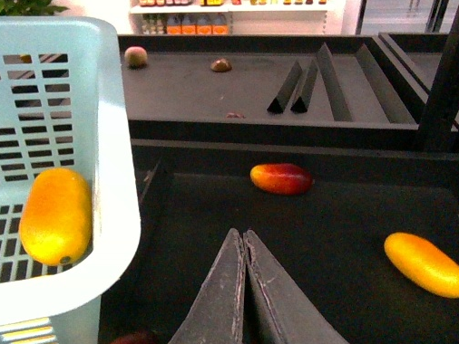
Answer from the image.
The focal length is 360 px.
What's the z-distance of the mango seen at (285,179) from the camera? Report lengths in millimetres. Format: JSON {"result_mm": 720}
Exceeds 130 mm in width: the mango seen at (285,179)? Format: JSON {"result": false}
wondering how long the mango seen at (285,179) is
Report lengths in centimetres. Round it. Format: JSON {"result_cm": 12}
